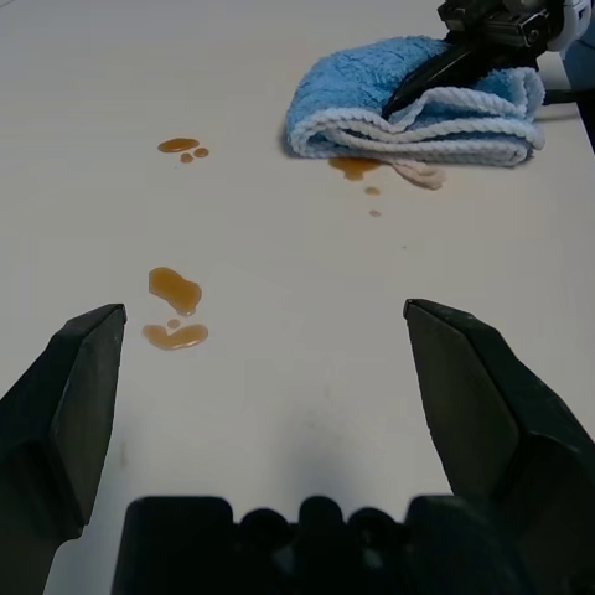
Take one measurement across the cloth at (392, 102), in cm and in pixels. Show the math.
Actual size ≈ 16.2 cm
Edges: (302, 82), (543, 138)
Apparent size = √((543 - 302)² + (138 - 82)²) = 247 px
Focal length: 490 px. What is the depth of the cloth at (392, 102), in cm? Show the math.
Distance from the camera = focal length · actual size / apparent size = 490 · 16.2 / 247 = 32.1 cm
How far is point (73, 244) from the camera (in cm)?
26.7
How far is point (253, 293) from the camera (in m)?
0.24
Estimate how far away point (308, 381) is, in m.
0.20
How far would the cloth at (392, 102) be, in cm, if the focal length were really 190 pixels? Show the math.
Distance from the camera = focal length · actual size / apparent size = 190 · 16.2 / 247 = 12.5 cm
